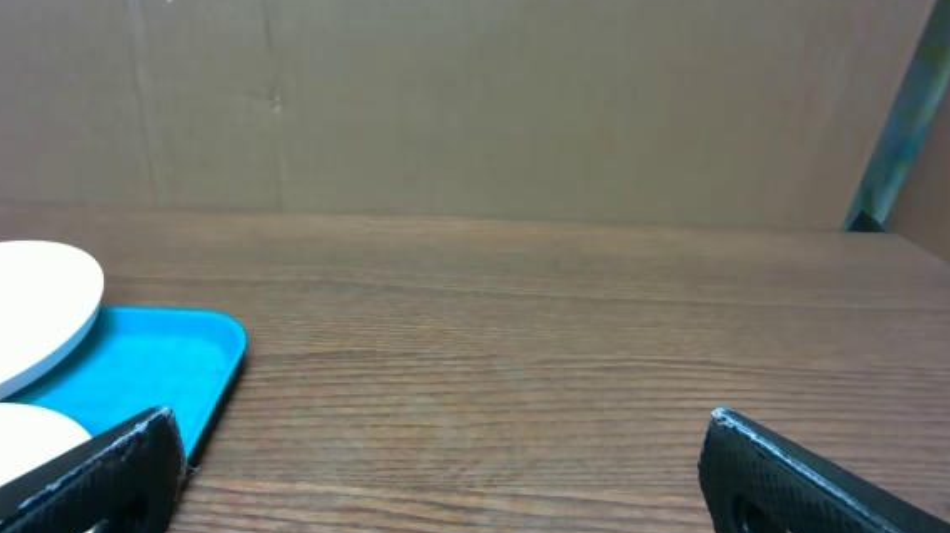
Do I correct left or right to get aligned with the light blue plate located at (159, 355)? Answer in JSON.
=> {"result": "left"}
